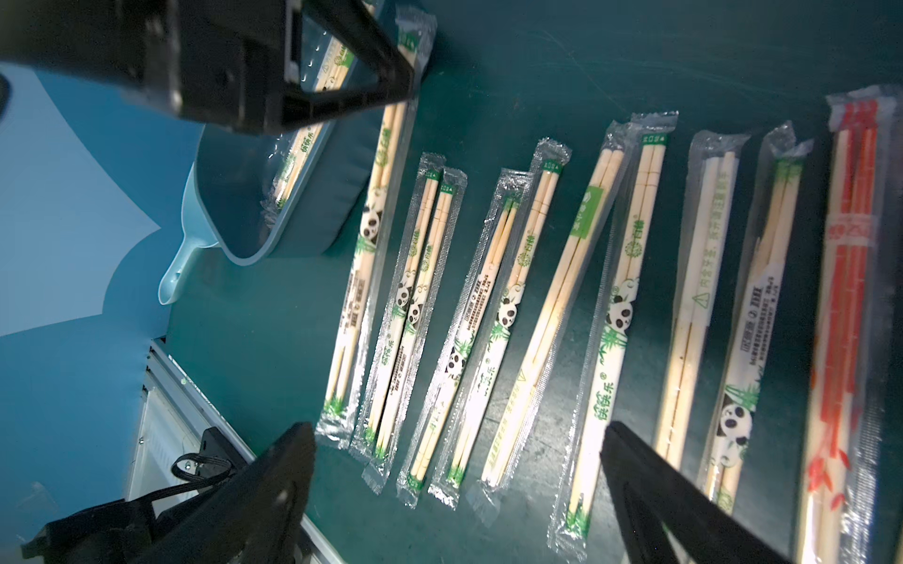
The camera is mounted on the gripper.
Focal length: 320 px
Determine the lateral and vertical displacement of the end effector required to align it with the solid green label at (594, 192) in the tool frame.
3.1 inches right, 1.8 inches up

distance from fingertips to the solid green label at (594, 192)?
5.8 inches

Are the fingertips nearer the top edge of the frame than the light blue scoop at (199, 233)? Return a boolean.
false

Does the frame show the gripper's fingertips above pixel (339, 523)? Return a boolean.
true

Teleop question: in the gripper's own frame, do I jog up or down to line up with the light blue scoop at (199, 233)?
down

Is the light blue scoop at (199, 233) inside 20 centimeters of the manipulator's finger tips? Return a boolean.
false

